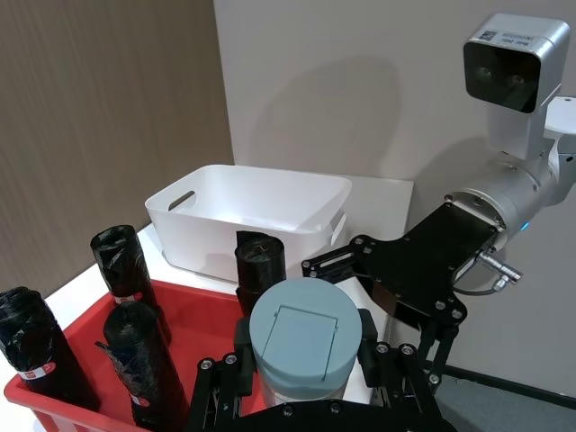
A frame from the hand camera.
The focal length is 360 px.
How far apart, point to point, are the white box located at column 262, row 211 and pixel column 310, row 58?
37.6 cm
How far apart, point to point, are the lid located at column 305, row 342 and pixel column 414, row 388?
4.7 cm
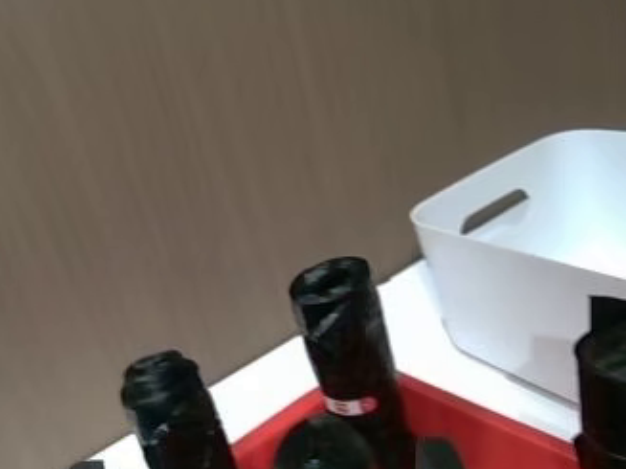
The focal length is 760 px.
How far apart, point to point, are pixel column 156, row 305 and pixel column 226, row 134?
14.8 cm
How far apart, point to point, are pixel column 201, row 186 and pixel column 544, row 156?
28.7 cm
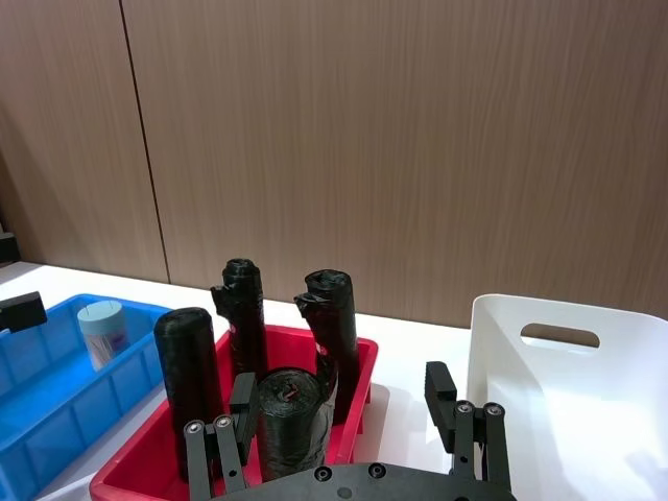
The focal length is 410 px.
How far apart, point to point, are the pale blue lid located at column 100, row 313 and pixel column 285, row 270?
27.7 cm
How far apart, point to point, are pixel column 119, row 256 and pixel column 431, row 452?
65.1 cm
